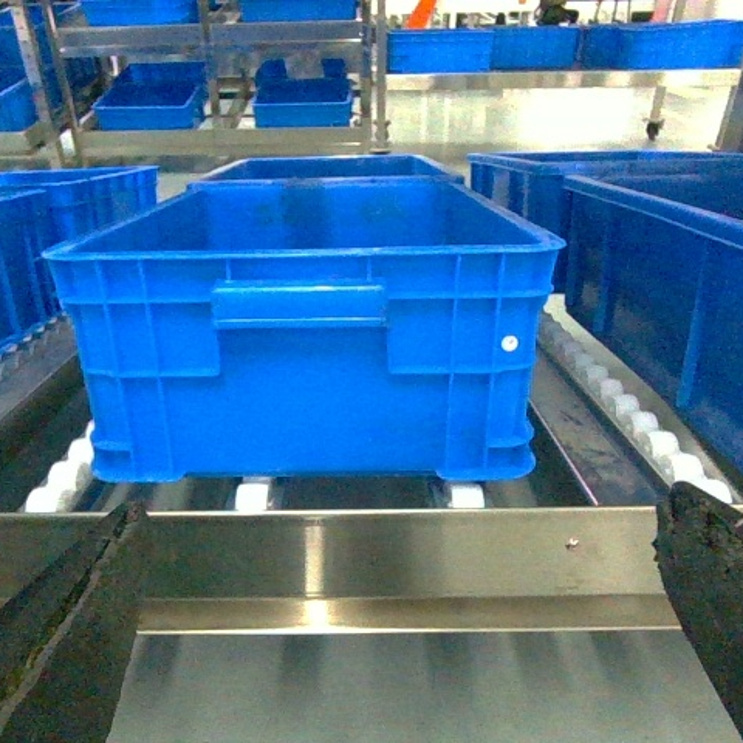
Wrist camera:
<question>Please find the distance between the blue crate at (350, 325) and the gripper's fingertips. [inches] Roughly is fine.</question>
<answer>11</answer>
